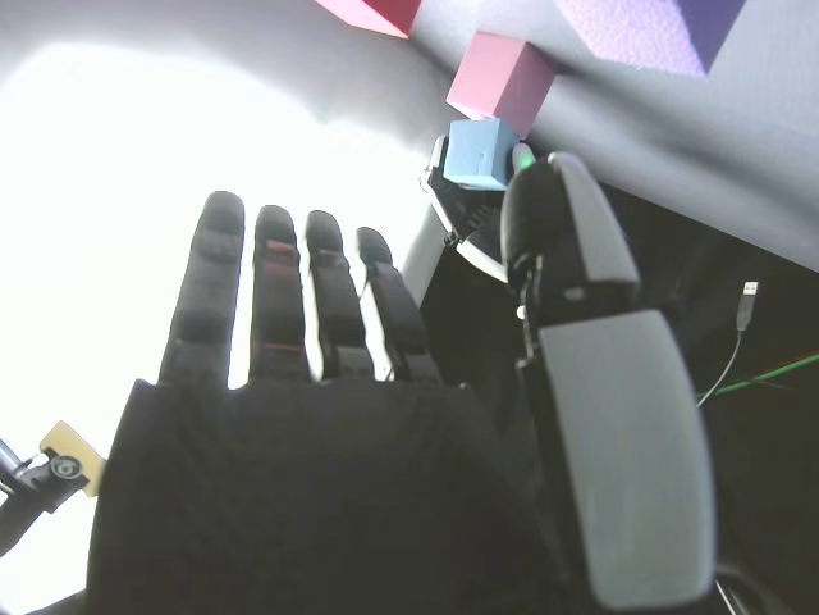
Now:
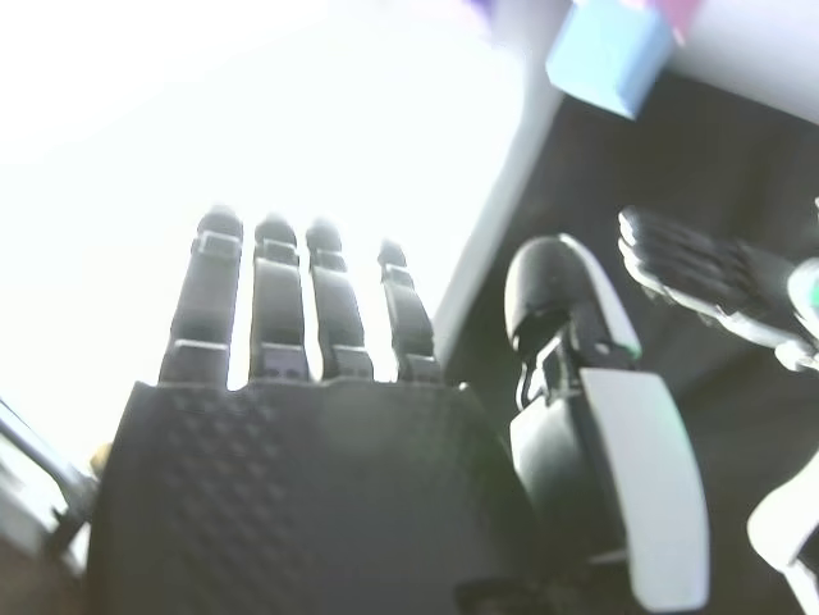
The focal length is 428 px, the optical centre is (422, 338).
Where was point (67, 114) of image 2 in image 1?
[33, 165]
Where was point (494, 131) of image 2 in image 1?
[411, 205]
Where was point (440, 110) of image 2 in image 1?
[363, 185]
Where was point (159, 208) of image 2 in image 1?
[106, 250]
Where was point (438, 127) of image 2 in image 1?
[361, 199]
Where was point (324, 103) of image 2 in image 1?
[262, 172]
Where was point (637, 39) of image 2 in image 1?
[491, 134]
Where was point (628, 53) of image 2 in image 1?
[486, 143]
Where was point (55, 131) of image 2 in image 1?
[20, 178]
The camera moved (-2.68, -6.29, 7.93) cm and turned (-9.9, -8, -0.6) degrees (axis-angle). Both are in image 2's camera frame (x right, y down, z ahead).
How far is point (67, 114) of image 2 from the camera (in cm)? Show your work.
Same point in image 1: (33, 165)
Lens distortion: too large to triangulate
Estimated depth ~ 38.8 cm
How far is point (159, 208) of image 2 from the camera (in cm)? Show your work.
Same point in image 1: (106, 250)
Lens distortion: too large to triangulate
Estimated depth ~ 48.1 cm
